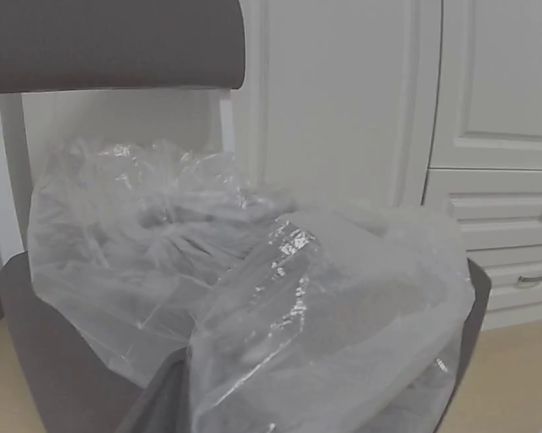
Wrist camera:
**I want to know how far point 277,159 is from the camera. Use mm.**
About 628 mm.

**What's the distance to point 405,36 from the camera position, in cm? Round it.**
About 56 cm.

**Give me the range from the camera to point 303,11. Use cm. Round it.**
About 53 cm.

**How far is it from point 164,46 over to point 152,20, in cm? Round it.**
About 4 cm.

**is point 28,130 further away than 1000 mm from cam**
No.

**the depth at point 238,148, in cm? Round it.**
About 61 cm.

